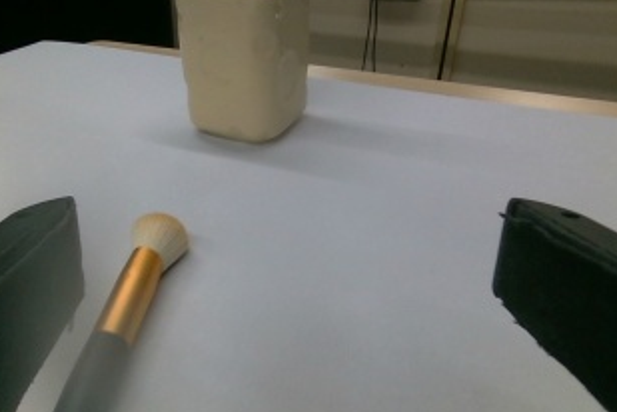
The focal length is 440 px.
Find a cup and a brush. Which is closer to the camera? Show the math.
Cup: at (246, 57), depth ≈ 29.6 cm
Brush: at (134, 291), depth ≈ 18.8 cm
Comparison: 18.8 < 29.6
Closer: brush
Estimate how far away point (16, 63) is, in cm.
57.5
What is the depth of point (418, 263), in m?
0.22
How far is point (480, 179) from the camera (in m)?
0.28
